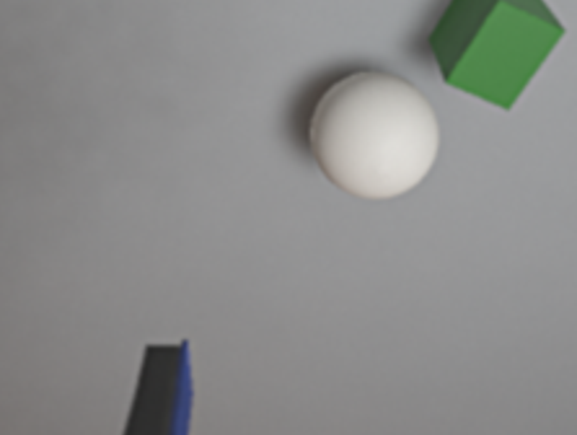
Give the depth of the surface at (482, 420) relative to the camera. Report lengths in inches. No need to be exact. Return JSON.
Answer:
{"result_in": 21}
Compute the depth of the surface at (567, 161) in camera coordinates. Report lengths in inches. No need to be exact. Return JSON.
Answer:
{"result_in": 16}
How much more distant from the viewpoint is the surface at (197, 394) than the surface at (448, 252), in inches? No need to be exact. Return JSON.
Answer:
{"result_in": 3}
